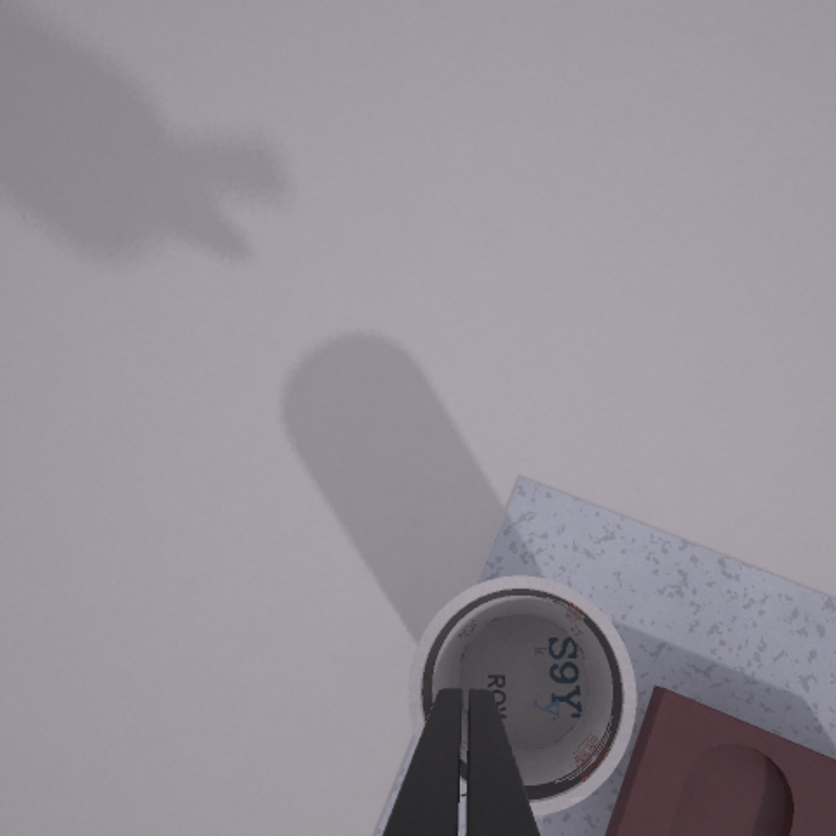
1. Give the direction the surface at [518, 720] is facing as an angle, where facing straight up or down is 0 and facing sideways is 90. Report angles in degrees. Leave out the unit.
0
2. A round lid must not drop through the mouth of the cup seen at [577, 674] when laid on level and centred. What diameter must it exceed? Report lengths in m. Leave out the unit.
0.049
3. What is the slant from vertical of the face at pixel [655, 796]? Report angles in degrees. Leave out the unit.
90
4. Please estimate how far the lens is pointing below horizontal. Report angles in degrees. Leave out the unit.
72
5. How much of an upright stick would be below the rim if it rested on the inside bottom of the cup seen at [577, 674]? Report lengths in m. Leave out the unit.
0.080
